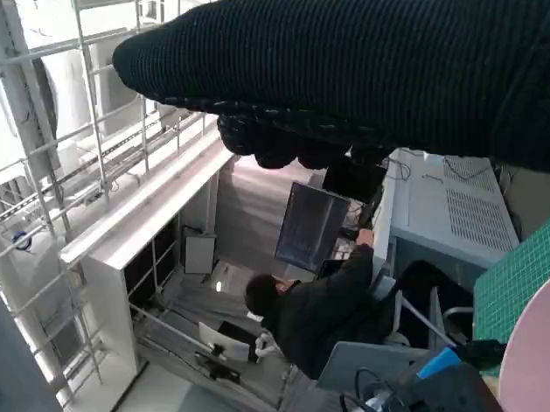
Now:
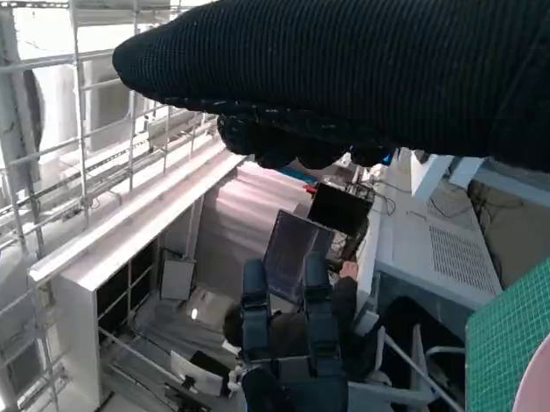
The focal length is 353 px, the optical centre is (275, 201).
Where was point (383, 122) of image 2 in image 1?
on the gripper
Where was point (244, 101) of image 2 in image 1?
on the gripper
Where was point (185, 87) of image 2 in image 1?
on the gripper
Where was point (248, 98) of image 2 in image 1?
on the gripper
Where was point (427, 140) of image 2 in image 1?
on the gripper
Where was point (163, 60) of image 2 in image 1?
on the gripper
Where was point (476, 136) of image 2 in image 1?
on the gripper
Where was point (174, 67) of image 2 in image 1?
on the gripper
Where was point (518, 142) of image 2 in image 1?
on the gripper
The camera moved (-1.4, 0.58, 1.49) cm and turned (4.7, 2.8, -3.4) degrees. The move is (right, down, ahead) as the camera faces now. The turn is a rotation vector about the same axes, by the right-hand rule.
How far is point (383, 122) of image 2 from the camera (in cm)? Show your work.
Same point in image 1: it moves with the camera, so can't triangulate
Estimated depth: about 6.5 cm
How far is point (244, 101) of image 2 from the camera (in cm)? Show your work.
Same point in image 1: it moves with the camera, so can't triangulate
Estimated depth: about 7.5 cm
